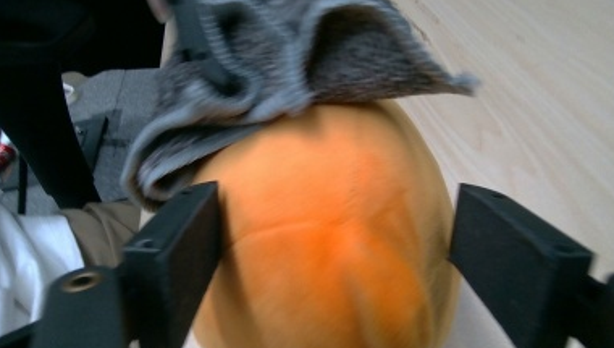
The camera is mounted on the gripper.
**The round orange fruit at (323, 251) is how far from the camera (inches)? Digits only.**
3.8

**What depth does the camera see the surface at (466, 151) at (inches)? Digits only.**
9.7

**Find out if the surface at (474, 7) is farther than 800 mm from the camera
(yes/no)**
no

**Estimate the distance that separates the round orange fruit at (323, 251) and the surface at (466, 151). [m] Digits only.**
0.187

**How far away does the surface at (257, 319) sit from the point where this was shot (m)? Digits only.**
0.083

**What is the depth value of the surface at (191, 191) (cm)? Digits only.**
8.8

